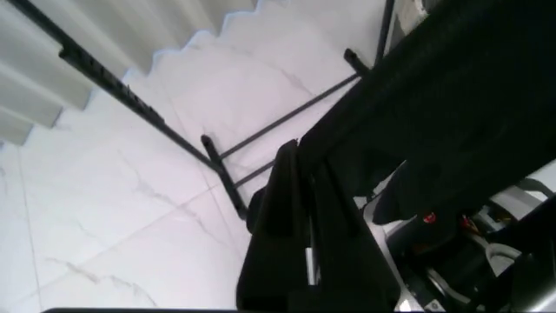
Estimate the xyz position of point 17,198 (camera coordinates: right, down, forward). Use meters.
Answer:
(-1.165, 0.181, 1.272)

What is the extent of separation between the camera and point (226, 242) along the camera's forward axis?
105.2 centimetres

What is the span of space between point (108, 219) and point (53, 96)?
0.641 m

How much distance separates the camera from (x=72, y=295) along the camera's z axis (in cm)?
107.6

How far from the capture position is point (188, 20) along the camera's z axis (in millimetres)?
1377

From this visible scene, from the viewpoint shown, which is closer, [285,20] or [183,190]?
[183,190]

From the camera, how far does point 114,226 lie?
1.151 meters

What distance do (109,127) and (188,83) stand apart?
0.427 meters

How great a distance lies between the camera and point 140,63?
4.463 feet

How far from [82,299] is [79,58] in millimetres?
1013

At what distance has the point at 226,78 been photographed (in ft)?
4.322

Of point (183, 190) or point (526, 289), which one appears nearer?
point (526, 289)

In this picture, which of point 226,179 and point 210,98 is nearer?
point 226,179

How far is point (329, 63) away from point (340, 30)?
188 millimetres

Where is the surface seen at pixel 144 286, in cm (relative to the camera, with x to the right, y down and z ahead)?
(-48.4, 47.1, 104.0)

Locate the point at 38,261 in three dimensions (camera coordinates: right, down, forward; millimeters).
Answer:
(-968, 419, 1150)

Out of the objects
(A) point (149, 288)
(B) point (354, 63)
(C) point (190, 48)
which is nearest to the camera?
(A) point (149, 288)

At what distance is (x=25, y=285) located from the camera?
44.27 inches

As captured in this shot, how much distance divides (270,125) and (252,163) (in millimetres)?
180

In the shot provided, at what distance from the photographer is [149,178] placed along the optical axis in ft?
3.946

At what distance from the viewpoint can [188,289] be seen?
3.310ft

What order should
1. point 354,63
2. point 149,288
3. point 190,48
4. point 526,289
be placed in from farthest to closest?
point 190,48
point 354,63
point 149,288
point 526,289

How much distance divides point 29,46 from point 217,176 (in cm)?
89.0
